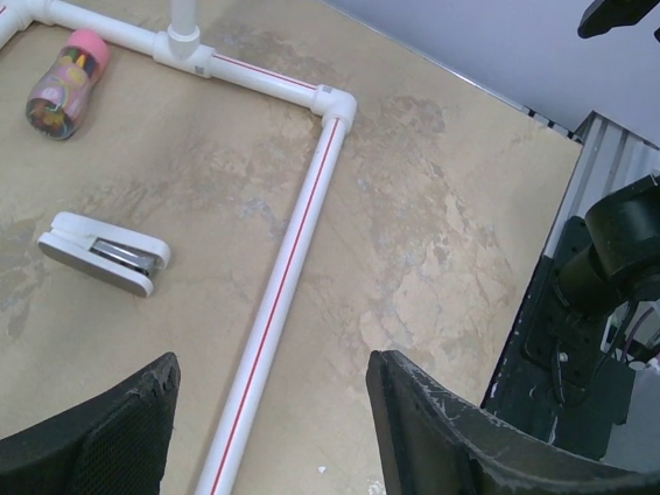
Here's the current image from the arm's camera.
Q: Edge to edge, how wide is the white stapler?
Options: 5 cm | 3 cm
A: 5 cm
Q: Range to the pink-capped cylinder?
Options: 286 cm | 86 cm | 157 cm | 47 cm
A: 47 cm
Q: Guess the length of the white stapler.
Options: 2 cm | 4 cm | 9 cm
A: 9 cm
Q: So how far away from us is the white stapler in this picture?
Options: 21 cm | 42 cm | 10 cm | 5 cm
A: 42 cm
